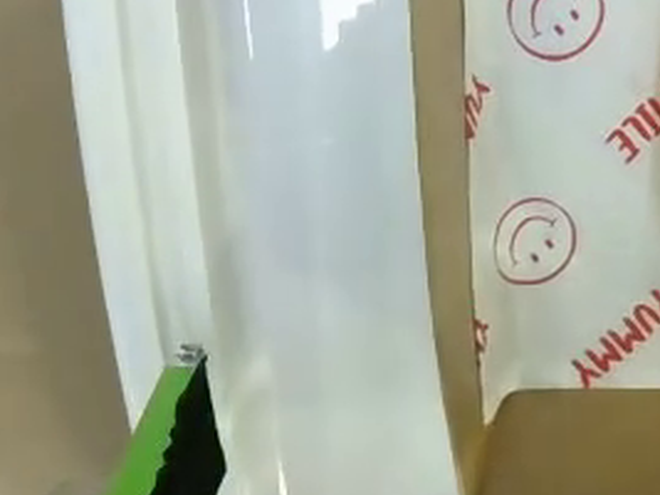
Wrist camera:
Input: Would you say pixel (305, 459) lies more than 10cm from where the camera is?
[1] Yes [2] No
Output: [1]
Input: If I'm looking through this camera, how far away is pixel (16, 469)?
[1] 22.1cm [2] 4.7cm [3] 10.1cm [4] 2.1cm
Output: [1]
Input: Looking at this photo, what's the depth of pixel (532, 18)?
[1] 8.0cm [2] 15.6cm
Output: [2]
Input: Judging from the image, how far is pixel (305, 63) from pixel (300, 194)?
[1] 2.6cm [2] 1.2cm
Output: [1]
